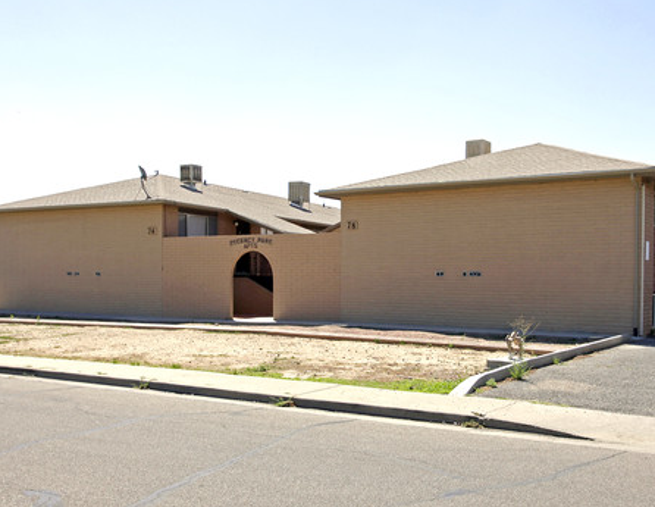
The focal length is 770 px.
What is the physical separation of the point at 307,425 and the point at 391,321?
15.4 metres

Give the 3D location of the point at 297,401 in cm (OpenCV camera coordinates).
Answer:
(-42, 208, 1088)

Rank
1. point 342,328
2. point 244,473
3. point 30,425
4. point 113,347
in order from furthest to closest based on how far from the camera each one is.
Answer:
1. point 342,328
2. point 113,347
3. point 30,425
4. point 244,473

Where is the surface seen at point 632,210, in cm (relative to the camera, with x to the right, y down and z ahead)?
(802, -112, 1991)

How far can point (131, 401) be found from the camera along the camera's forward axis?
11.2m

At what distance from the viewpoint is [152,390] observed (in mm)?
12452

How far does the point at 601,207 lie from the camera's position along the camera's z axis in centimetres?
2046

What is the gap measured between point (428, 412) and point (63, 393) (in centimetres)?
573

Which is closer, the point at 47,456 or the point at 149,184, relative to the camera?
the point at 47,456

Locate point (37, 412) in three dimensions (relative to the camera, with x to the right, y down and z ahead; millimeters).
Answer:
(-3735, 2052, 10241)

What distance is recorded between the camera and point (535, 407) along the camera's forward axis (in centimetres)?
1008

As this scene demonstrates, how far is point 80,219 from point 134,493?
27.5 m

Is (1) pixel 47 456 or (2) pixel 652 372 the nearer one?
(1) pixel 47 456

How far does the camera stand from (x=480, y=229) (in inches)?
889

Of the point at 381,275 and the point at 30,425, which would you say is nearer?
the point at 30,425

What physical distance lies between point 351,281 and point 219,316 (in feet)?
19.8

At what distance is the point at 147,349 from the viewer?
18.6 metres

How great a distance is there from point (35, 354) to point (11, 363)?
2.16 metres

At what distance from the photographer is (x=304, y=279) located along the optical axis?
2696 centimetres

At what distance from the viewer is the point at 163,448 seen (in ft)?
26.3

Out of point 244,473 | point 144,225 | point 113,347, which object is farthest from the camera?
point 144,225

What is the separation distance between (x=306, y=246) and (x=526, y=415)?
58.4 feet

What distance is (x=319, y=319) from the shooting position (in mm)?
26556
